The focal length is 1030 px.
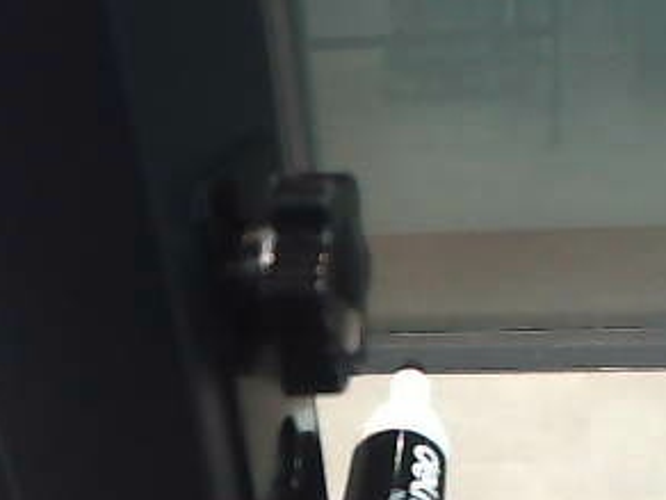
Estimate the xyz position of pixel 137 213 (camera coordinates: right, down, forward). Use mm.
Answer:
(-16, -3, 86)

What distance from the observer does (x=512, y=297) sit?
183.8cm

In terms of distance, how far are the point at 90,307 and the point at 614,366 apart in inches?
71.67

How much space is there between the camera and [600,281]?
1.80m

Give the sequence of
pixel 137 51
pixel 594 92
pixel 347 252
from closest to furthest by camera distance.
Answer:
pixel 137 51 → pixel 347 252 → pixel 594 92

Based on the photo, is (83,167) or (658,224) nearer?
(83,167)

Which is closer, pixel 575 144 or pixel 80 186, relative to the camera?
pixel 80 186

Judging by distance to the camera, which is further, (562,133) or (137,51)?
(562,133)

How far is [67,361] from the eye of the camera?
9.3 centimetres

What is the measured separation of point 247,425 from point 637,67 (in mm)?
1651

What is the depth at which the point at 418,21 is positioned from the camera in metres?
1.68

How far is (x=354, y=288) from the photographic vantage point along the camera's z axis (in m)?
0.10

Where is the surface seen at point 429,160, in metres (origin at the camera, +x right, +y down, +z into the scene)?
(0.165, -0.151, 1.767)

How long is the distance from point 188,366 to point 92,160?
0.064ft

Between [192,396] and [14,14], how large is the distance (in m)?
0.03

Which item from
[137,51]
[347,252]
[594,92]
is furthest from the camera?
[594,92]

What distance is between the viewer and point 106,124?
84 millimetres

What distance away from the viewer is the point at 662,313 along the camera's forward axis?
1.80m

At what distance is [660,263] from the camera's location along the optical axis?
176.5cm

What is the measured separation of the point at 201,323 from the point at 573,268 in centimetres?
175.8

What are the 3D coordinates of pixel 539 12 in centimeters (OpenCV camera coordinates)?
(32.5, -37.3, 163.9)

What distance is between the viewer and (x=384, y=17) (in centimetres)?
168.8

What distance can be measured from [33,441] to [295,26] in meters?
1.66
